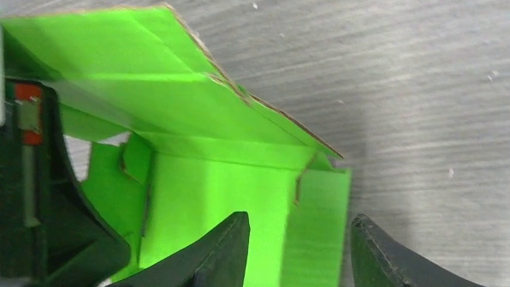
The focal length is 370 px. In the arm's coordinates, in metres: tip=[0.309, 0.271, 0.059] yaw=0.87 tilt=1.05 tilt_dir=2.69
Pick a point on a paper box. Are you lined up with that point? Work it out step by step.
Paper box: pixel (216, 158)
Spot straight below the gripper: (317, 222)
Offset right in the image ≈ -0.071 m
Offset up in the image ≈ 0.039 m
Image right, in the arm's axes = (cos(yaw), sin(yaw)) = (cos(0.87), sin(0.87)) = (0.645, 0.764)
Image up, in the arm's axes = (-sin(yaw), cos(yaw)) = (-0.764, 0.645)
Move = offset right × image right + offset up × image up = -0.071 × (0.645, 0.764) + 0.039 × (-0.764, 0.645) = (-0.076, -0.029) m
Target = tip + move = (0.309, 0.271) + (-0.076, -0.029) = (0.233, 0.242) m
Length of the move = √((-0.076)² + (-0.029)²) = 0.081 m
Lined up (within 0.02 m)? 0.081 ≥ 0.02, so no
